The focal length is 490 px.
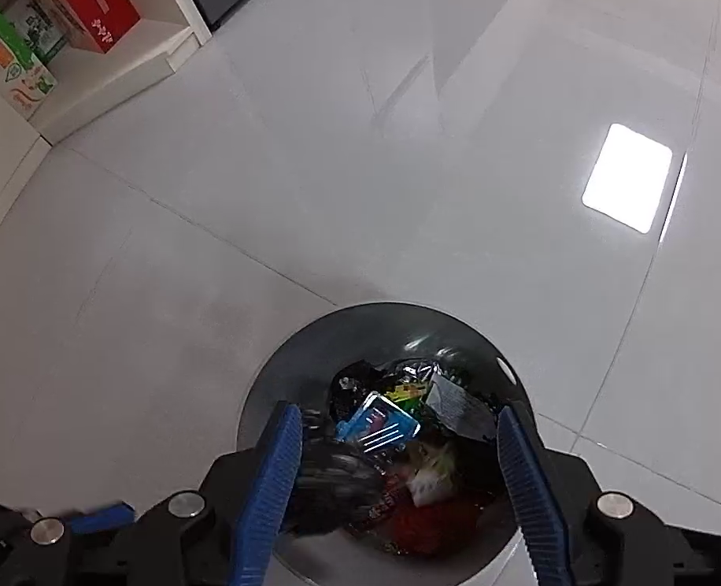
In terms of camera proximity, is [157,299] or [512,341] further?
[157,299]

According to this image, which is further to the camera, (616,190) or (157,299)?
(157,299)

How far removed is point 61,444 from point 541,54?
3.321 feet

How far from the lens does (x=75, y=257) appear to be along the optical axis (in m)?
0.745

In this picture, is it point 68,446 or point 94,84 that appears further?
point 94,84

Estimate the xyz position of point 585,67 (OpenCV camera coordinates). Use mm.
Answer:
(373, -384, 692)

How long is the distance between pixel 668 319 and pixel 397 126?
482 mm

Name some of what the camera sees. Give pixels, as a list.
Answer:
- blue wrapper (380, 420)
- blurred black bag (333, 484)
- bin (305, 361)

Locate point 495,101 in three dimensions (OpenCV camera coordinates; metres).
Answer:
(0.207, -0.300, 0.696)

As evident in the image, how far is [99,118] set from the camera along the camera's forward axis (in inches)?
34.46

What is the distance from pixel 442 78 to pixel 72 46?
2.959ft

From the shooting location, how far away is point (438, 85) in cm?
72.7

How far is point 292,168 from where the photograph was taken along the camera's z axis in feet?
2.359

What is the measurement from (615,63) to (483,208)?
392 mm

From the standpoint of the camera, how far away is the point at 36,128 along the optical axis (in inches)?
33.06

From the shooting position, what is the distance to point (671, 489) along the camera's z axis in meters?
0.465

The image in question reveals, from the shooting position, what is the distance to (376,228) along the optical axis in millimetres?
656

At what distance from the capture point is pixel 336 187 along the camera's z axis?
0.691 meters
